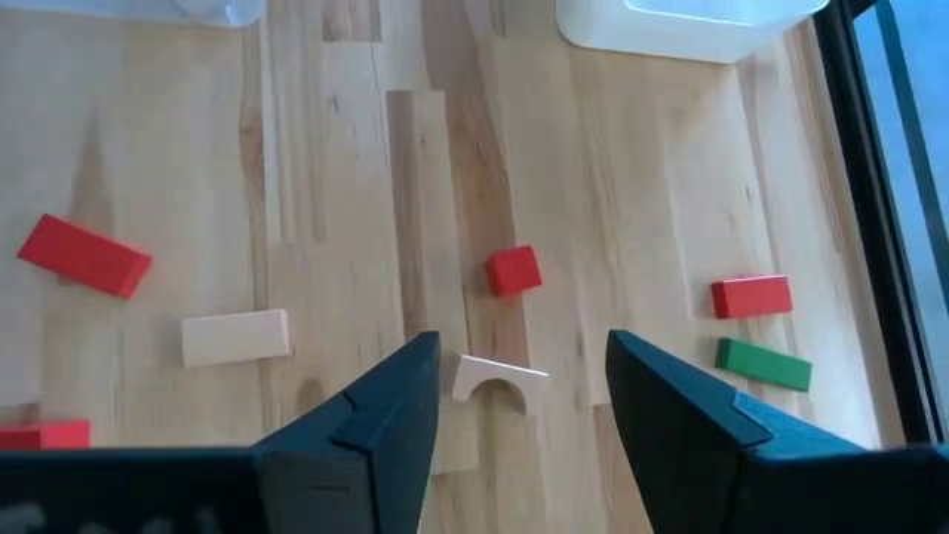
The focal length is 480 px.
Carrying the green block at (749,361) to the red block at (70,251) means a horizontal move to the left in the frame.
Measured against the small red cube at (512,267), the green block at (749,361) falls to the right in the image.
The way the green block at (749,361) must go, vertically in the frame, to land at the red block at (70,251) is up.
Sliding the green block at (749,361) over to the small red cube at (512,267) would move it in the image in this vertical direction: up.
